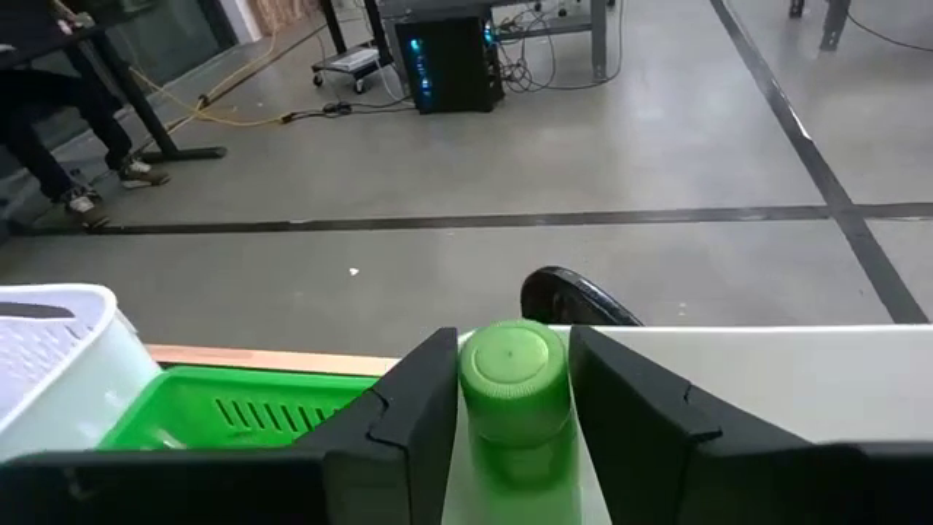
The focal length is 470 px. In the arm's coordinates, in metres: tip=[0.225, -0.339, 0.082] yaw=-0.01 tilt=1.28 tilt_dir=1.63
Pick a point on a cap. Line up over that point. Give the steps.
Cap: at (510, 436)
Going straight down, the gripper lands at: (521, 342)
Offset right in the image ≈ -0.005 m
Offset up in the image ≈ -0.021 m
Image right, in the arm's axes = (cos(yaw), sin(yaw)) = (cos(-0.01), sin(-0.01)) = (1.000, -0.010)
Image up, in the arm's axes = (-sin(yaw), cos(yaw)) = (0.010, 1.000)
Move = offset right · image right + offset up · image up = -0.005 · (1.000, -0.010) + (-0.021) · (0.010, 1.000) = (-0.005, -0.021) m
Goal = tip + move = (0.225, -0.339) + (-0.005, -0.021) = (0.220, -0.360) m
Distance to move = √((-0.005)² + (-0.021)²) = 0.022 m
Lined up to begin with (within 0.02 m)? 0.022 ≥ 0.02, so no
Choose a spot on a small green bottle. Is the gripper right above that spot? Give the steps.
Small green bottle: at (510, 382)
Going straight down, the gripper lands at: (521, 342)
Offset right in the image ≈ -0.003 m
Offset up in the image ≈ -0.016 m
Image right, in the arm's axes = (cos(yaw), sin(yaw)) = (cos(-0.01), sin(-0.01)) = (1.000, -0.010)
Image up, in the arm's axes = (-sin(yaw), cos(yaw)) = (0.010, 1.000)
Move = offset right · image right + offset up · image up = -0.003 · (1.000, -0.010) + (-0.016) · (0.010, 1.000) = (-0.003, -0.016) m
Goal = tip + move = (0.225, -0.339) + (-0.003, -0.016) = (0.222, -0.355) m
Distance to move = √((-0.003)² + (-0.016)²) = 0.016 m
Lined up (within 0.02 m)? 0.016 < 0.02, so yes
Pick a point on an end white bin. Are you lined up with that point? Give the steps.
End white bin: at (73, 379)
Going straight down, the gripper lands at: (521, 342)
Offset right in the image ≈ -0.138 m
Offset up in the image ≈ 0.015 m, ignoring height (the point only appears below the landing spot because of the viewpoint)
Image right, in the arm's axes = (cos(yaw), sin(yaw)) = (cos(-0.01), sin(-0.01)) = (1.000, -0.010)
Image up, in the arm's axes = (-sin(yaw), cos(yaw)) = (0.010, 1.000)
Move = offset right · image right + offset up · image up = -0.138 · (1.000, -0.010) + 0.015 · (0.010, 1.000) = (-0.138, 0.016) m
Goal = tip + move = (0.225, -0.339) + (-0.138, 0.016) = (0.087, -0.323) m
Distance to move = √((-0.138)² + 0.016²) = 0.139 m
Lined up (within 0.02 m)? 0.139 ≥ 0.02, so no
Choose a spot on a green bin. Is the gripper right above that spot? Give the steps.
Green bin: at (233, 409)
Going straight down, the gripper lands at: (521, 342)
Offset right in the image ≈ -0.113 m
Offset up in the image ≈ 0.029 m, ignoring height (the point only appears below the landing spot because of the viewpoint)
Image right, in the arm's axes = (cos(yaw), sin(yaw)) = (cos(-0.01), sin(-0.01)) = (1.000, -0.010)
Image up, in the arm's axes = (-sin(yaw), cos(yaw)) = (0.010, 1.000)
Move = offset right · image right + offset up · image up = -0.113 · (1.000, -0.010) + 0.029 · (0.010, 1.000) = (-0.113, 0.030) m
Goal = tip + move = (0.225, -0.339) + (-0.113, 0.030) = (0.112, -0.309) m
Distance to move = √((-0.113)² + 0.030²) = 0.117 m
Lined up (within 0.02 m)? 0.117 ≥ 0.02, so no
